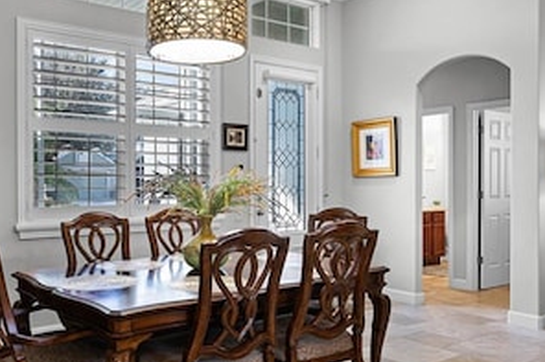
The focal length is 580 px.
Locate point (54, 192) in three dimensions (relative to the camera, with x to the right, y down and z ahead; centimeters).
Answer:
(-164, 8, 413)

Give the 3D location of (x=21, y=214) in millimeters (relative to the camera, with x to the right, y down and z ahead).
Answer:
(-1810, 239, 3918)

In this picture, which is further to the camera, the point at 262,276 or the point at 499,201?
the point at 499,201

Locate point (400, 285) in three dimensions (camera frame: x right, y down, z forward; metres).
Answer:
(1.25, 1.06, 6.01)

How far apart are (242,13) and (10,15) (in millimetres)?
1993

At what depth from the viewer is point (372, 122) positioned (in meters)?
6.12

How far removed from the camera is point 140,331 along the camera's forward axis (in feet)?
6.95

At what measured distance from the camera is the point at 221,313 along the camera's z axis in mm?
2333

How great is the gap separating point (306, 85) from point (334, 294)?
12.2 feet

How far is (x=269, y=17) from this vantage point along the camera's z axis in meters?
5.79

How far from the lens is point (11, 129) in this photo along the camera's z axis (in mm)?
3902

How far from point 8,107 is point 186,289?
2.28m

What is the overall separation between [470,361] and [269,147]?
8.69ft

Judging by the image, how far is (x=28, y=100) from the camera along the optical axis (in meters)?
3.98

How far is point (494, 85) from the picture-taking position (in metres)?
6.72

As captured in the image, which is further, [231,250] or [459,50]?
[459,50]

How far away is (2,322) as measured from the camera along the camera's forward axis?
2.06 m

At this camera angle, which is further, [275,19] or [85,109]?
[275,19]

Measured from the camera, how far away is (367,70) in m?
6.23

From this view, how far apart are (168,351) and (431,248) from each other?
701cm

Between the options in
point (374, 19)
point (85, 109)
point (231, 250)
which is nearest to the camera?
point (231, 250)

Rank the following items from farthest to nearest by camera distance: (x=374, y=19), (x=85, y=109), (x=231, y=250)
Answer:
(x=374, y=19) → (x=85, y=109) → (x=231, y=250)

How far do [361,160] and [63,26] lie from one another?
3.37 m
